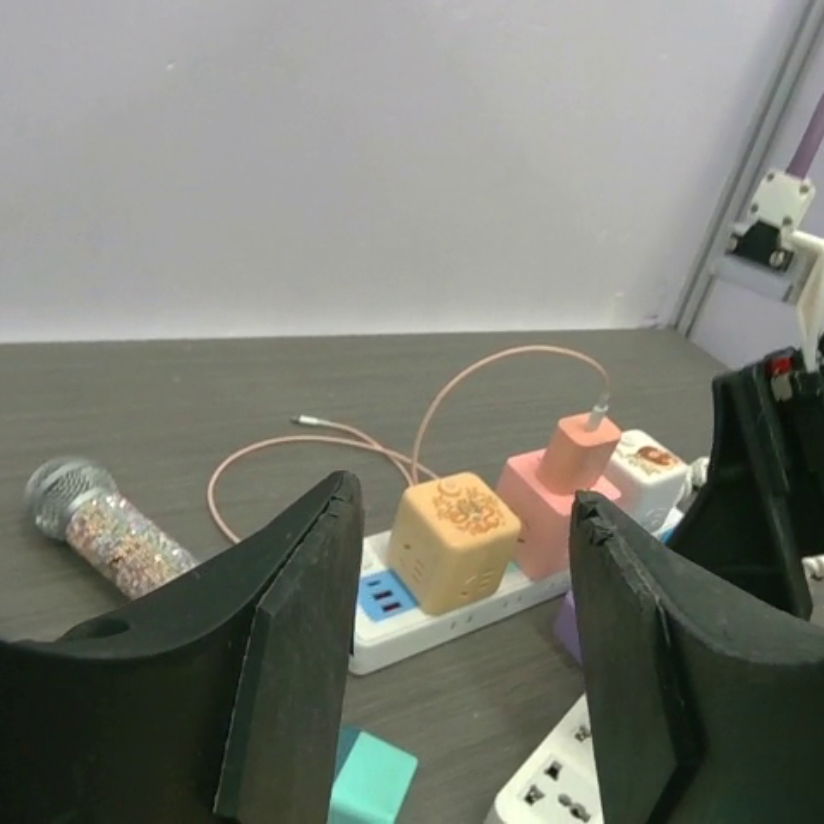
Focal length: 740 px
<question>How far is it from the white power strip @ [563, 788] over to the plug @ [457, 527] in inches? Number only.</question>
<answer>5.6</answer>
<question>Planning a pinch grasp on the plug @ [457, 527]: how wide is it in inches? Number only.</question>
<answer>3.0</answer>
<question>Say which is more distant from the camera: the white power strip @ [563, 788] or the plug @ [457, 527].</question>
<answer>plug</answer>
